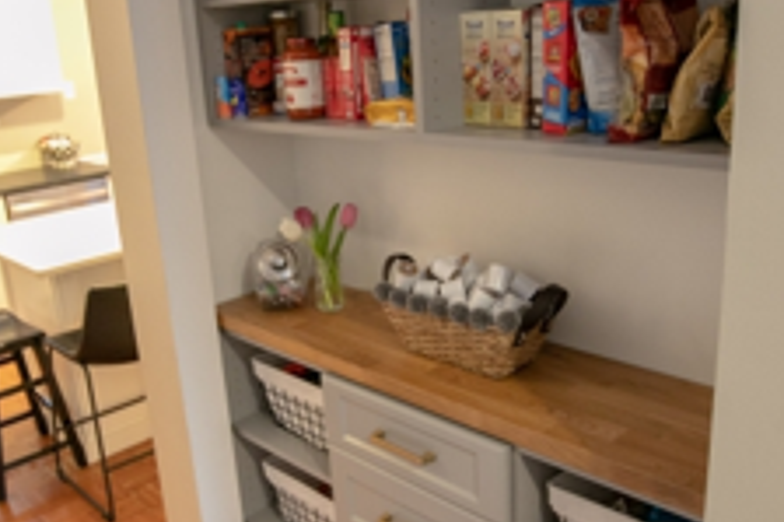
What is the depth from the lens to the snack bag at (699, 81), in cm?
105.0
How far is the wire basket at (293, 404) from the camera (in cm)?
192.3
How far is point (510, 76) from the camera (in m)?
1.354
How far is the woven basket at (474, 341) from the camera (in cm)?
151.2
